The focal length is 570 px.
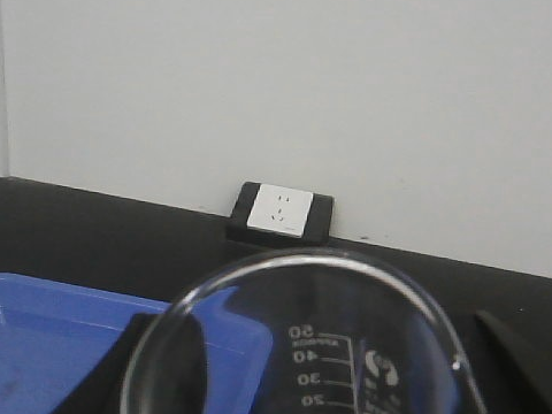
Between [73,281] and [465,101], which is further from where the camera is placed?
[465,101]

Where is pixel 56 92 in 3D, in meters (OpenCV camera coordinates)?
(-0.361, -0.190, 0.967)

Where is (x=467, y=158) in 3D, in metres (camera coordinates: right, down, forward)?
(0.286, -0.073, 0.833)

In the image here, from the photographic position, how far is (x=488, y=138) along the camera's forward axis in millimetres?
817

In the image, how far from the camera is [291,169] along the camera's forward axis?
2.975ft

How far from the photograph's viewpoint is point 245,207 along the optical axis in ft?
2.89

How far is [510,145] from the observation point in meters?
0.81

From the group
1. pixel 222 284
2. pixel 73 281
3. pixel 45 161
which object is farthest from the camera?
pixel 45 161

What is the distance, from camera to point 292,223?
0.86 m

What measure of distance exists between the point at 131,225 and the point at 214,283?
78.9cm

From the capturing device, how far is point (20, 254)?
2.476ft

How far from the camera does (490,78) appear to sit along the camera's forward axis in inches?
31.21

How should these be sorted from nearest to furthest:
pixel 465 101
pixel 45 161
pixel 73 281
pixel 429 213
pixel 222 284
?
pixel 222 284
pixel 73 281
pixel 465 101
pixel 429 213
pixel 45 161

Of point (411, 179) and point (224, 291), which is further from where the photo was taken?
point (411, 179)

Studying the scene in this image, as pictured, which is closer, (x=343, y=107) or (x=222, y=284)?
(x=222, y=284)

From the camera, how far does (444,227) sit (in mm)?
873

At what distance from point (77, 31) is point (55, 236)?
0.34 m

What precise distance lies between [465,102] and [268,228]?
342 mm

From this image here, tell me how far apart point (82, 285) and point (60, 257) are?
87 mm

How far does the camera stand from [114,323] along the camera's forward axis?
608 millimetres

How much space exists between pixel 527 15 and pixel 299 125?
0.36 metres

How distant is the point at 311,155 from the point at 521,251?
14.02 inches

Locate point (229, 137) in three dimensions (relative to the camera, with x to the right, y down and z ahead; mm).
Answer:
(-74, -112, 916)
